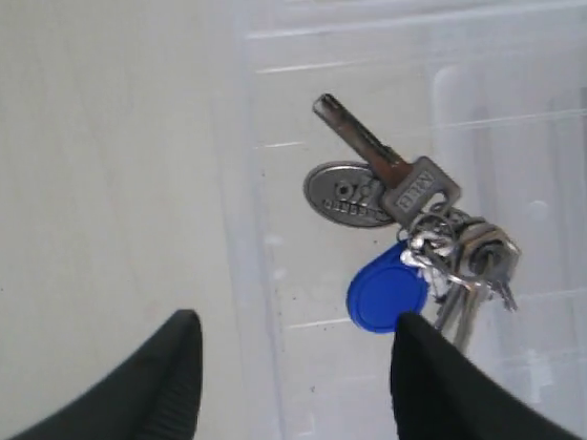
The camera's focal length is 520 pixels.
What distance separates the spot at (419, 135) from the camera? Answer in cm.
Estimated at 33.8 cm.
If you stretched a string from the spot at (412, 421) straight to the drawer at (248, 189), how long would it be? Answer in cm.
Around 22.9 cm.
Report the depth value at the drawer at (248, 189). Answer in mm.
I'd estimate 318 mm.
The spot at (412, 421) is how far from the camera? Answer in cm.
Approximately 10.3 cm.
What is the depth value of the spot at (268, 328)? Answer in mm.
About 331 mm from the camera.
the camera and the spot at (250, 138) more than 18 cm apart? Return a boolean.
True
